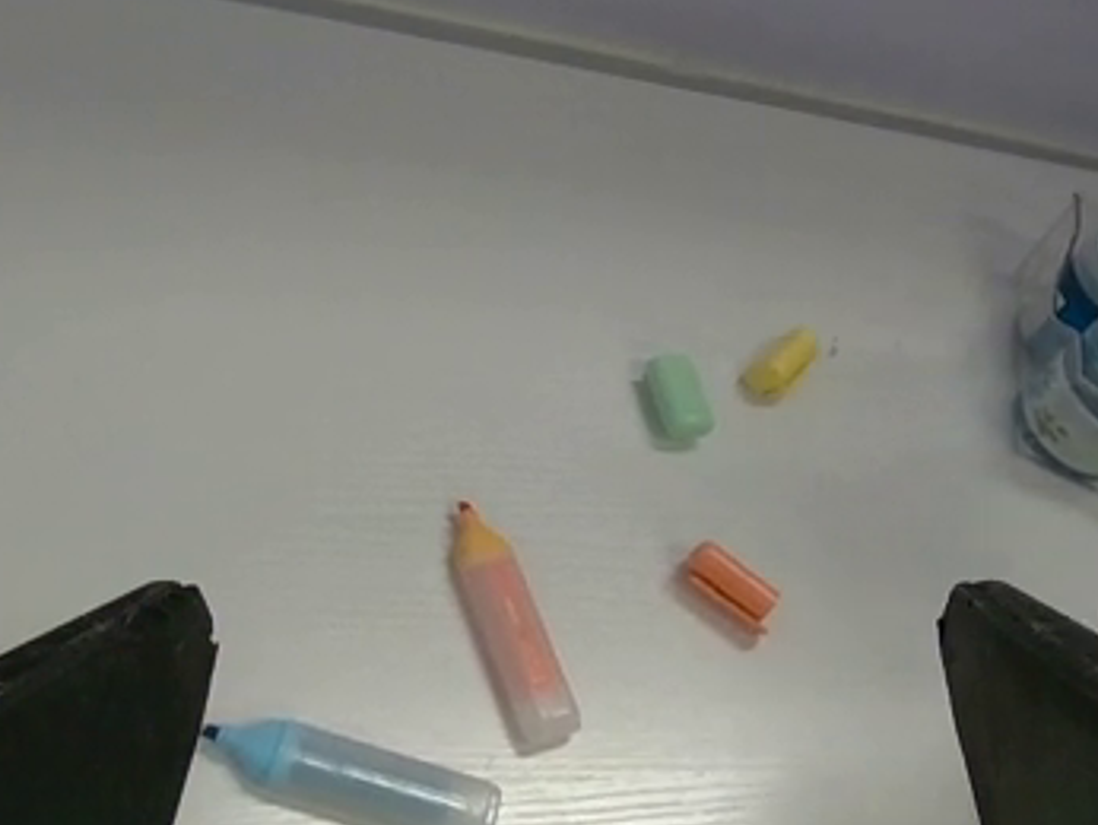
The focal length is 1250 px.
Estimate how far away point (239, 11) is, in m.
0.619
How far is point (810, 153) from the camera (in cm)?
73.4
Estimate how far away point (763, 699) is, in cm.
50.1
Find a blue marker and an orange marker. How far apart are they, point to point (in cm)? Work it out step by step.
Blue marker: at (312, 769), depth ≈ 40.5 cm
Orange marker: at (496, 594), depth ≈ 46.8 cm
Offset across the image ≈ 7.4 cm
Depth offset = 46.8 − 40.5 = 6.3 cm
Straight-line distance = √(offset across the image² + depth offset²) = √(7.4² + 6.3²) = 9.7 cm
